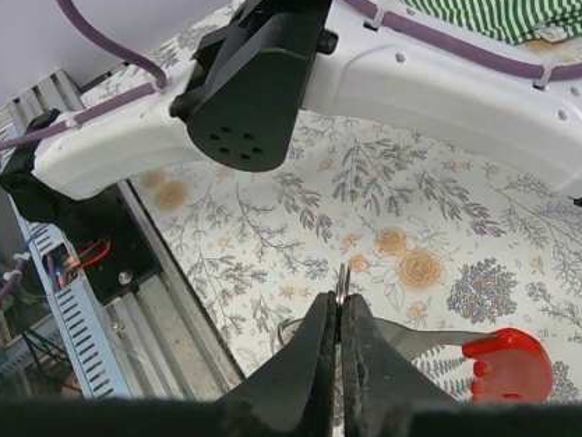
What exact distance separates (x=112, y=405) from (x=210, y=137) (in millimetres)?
307

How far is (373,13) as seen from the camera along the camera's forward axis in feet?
0.89

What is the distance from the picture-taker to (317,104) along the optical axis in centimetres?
29.8

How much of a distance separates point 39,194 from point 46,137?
0.204ft

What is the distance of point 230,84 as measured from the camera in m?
0.29

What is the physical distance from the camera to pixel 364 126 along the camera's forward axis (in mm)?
593

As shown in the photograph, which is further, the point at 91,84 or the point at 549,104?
the point at 91,84

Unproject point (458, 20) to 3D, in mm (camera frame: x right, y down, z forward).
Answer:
(194, -230, 621)

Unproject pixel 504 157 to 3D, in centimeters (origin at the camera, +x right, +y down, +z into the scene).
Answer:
(12.3, -3.5, 30.4)

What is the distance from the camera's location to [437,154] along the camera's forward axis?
21.47 inches

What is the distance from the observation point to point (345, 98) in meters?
0.29

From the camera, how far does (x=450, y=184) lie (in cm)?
52.2

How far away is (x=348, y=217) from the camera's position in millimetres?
538

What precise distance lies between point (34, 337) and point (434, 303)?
1.505ft

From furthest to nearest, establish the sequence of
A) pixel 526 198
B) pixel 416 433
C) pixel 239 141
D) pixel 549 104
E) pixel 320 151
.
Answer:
pixel 320 151
pixel 526 198
pixel 239 141
pixel 549 104
pixel 416 433

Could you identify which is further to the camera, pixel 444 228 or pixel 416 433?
pixel 444 228

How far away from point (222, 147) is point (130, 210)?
0.31 m

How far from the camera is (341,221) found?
537 mm

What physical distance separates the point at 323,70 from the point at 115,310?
0.38m

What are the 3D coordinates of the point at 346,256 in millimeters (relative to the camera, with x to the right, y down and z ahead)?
(53, 36, 515)

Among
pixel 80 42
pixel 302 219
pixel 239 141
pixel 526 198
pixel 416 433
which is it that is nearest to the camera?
pixel 416 433

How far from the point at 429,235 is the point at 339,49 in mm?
276
